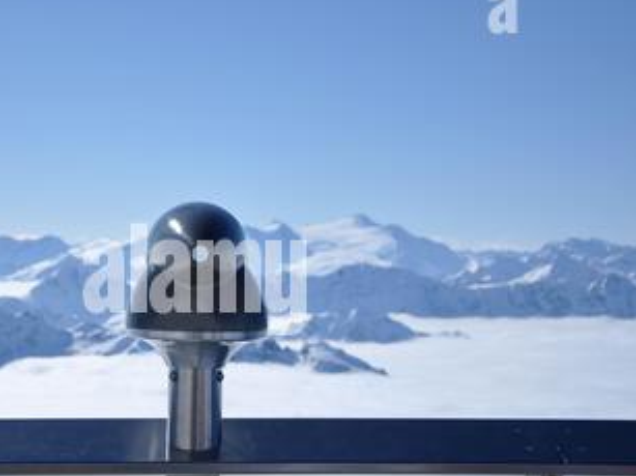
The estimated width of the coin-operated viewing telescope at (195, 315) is 0.9 feet.
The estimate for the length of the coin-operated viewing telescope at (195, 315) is 1.6 feet.
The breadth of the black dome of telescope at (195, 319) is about 0.9 feet.
